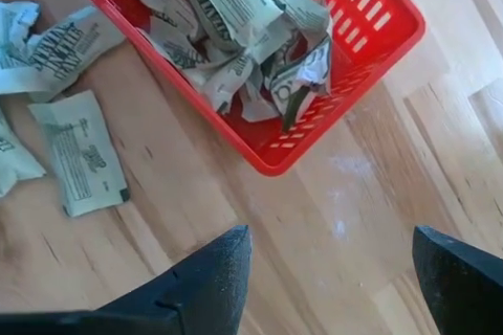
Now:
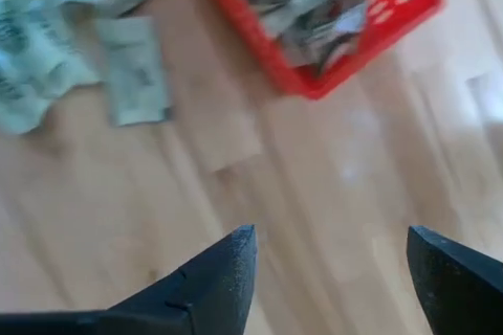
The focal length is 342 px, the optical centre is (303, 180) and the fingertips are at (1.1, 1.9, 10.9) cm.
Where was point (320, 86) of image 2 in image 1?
[281, 159]
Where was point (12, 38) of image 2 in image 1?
out of view
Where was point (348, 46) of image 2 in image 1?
[316, 95]
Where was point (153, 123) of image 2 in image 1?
[111, 207]
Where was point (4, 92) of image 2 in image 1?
out of view
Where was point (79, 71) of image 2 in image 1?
[18, 167]
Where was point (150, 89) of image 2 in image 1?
[101, 172]
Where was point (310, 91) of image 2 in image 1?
[271, 167]
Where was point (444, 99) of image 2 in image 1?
[444, 122]
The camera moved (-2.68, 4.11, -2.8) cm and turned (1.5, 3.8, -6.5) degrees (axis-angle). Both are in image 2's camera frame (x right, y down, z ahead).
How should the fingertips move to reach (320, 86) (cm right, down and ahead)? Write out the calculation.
Same point in image 1: (281, 159)
Lens distortion: small
With the camera's turn undone = (281, 159) rotated by (-1.5, -3.8, 6.5) degrees = (260, 164)
Shift in y = 164 - 86 = 78 px
Pixels from centre = 164 - 180 = -16 px
Depth = (focal length * move down - pixels from centre * move ahead) / shift = (342 * 4.11 - (-16) * (-2.8)) / 78 = (1405.62 - 44.8) / 78 = 1360.82 / 78 = 17.4 cm
Right of the camera = (x - centre x) * depth / focal length = (320 - 303) * 17.4 / 342 = 0.9 cm
Down from the camera = (y - centre y) * depth / focal length = (86 - 180) * 17.4 / 342 = -4.8 cm
From the fingertips = (right, down, depth) - fingertips = (0.9, -4.8, 17.4) - (1.1, 1.9, 10.9) = (-0.2, -6.7, 6.5) cm
Between the fingers? no
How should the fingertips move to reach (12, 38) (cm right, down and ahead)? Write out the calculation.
Same point in image 1: out of view, so can't triangulate
Estimated depth ≈ 17.4 cm
Right of the camera ≈ -15.1 cm
Down from the camera ≈ -7.3 cm
From the fingertips = (right, down, depth) - fingertips = (-15.1, -7.3, 17.4) - (1.1, 1.9, 10.9) = (-16.2, -9.2, 6.5) cm
Between the fingers? no
